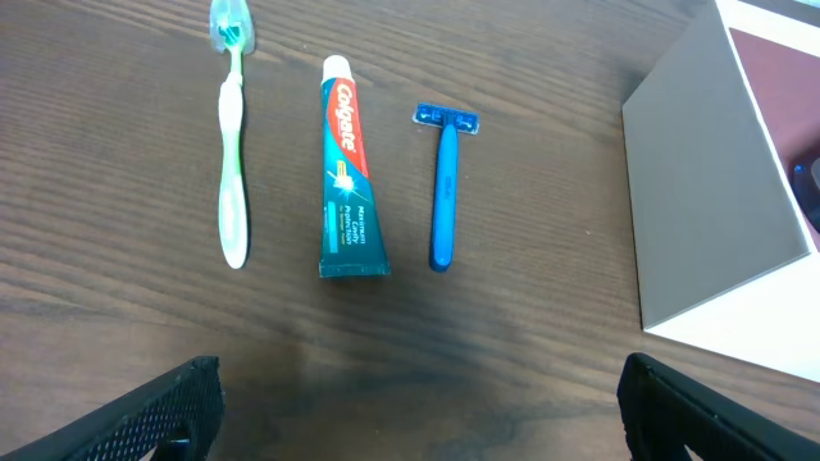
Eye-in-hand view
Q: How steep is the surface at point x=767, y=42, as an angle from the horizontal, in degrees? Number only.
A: 83
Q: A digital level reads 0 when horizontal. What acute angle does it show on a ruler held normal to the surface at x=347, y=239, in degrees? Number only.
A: 83
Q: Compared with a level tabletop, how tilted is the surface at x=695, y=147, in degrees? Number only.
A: 87
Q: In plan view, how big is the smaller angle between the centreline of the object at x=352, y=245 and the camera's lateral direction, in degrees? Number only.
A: 84
